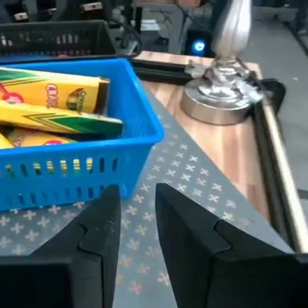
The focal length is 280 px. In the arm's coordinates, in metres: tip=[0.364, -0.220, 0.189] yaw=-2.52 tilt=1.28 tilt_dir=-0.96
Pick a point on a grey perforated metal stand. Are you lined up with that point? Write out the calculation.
Grey perforated metal stand: at (190, 178)
Spot straight below the gripper: (135, 280)
Offset right in the image ≈ 0.045 m
Offset up in the image ≈ 0.075 m
Image right, in the arm's axes = (cos(yaw), sin(yaw)) = (cos(-2.52), sin(-2.52)) = (-0.813, -0.582)
Image up, in the arm's axes = (-sin(yaw), cos(yaw)) = (0.582, -0.813)
Move = offset right * image right + offset up * image up = 0.045 * (-0.813, -0.582) + 0.075 * (0.582, -0.813) = (0.007, -0.087) m
New position = tip + move = (0.364, -0.220) + (0.007, -0.087) = (0.371, -0.307) m
Length of the move = sqrt(0.007^2 + (-0.087)^2) = 0.087 m
Lined up (within 0.02 m)? 0.087 >= 0.02, so no
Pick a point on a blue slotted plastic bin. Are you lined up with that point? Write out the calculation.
Blue slotted plastic bin: at (15, 162)
Spot straight below the gripper: (135, 280)
Offset right in the image ≈ -0.063 m
Offset up in the image ≈ 0.038 m
Image right, in the arm's axes = (cos(yaw), sin(yaw)) = (cos(-2.52), sin(-2.52)) = (-0.813, -0.582)
Image up, in the arm's axes = (-sin(yaw), cos(yaw)) = (0.582, -0.813)
Move = offset right * image right + offset up * image up = -0.063 * (-0.813, -0.582) + 0.038 * (0.582, -0.813) = (0.073, 0.006) m
New position = tip + move = (0.364, -0.220) + (0.073, 0.006) = (0.437, -0.214) m
Length of the move = sqrt(0.073^2 + 0.006^2) = 0.073 m
Lined up (within 0.02 m)? 0.073 >= 0.02, so no
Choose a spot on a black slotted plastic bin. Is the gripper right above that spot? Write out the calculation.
Black slotted plastic bin: at (41, 38)
Spot straight below the gripper: (135, 280)
Offset right in the image ≈ -0.098 m
Offset up in the image ≈ 0.266 m
Image right, in the arm's axes = (cos(yaw), sin(yaw)) = (cos(-2.52), sin(-2.52)) = (-0.813, -0.582)
Image up, in the arm's axes = (-sin(yaw), cos(yaw)) = (0.582, -0.813)
Move = offset right * image right + offset up * image up = -0.098 * (-0.813, -0.582) + 0.266 * (0.582, -0.813) = (0.234, -0.159) m
New position = tip + move = (0.364, -0.220) + (0.234, -0.159) = (0.598, -0.379) m
Length of the move = sqrt(0.234^2 + (-0.159)^2) = 0.283 m
Lined up (within 0.02 m)? 0.283 >= 0.02, so no
